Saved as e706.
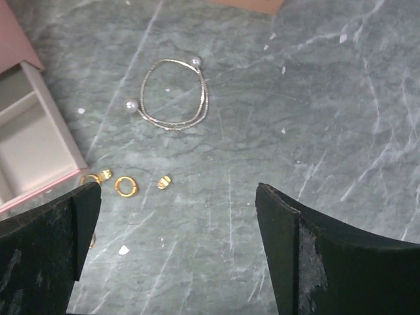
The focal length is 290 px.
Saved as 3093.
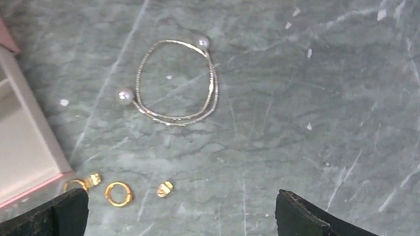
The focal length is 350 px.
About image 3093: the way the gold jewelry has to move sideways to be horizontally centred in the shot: right.
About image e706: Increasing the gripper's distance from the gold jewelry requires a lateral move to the right.
